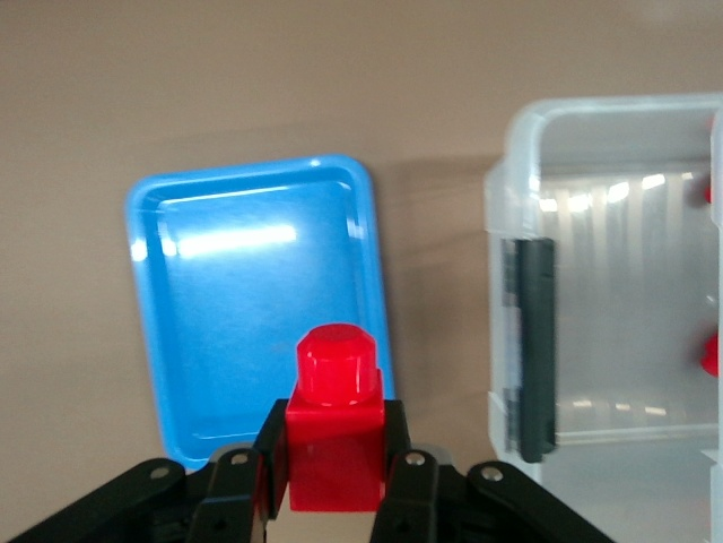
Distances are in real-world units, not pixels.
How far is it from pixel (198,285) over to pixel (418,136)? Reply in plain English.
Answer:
Pixel (198,285) and pixel (418,136) are 11.9 in apart.
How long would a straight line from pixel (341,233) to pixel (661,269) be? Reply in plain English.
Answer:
A string stretched from pixel (341,233) to pixel (661,269) would measure 14.9 in.
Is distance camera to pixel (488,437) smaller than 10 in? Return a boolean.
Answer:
false
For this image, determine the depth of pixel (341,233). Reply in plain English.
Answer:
The camera is separated from pixel (341,233) by 19.7 in.
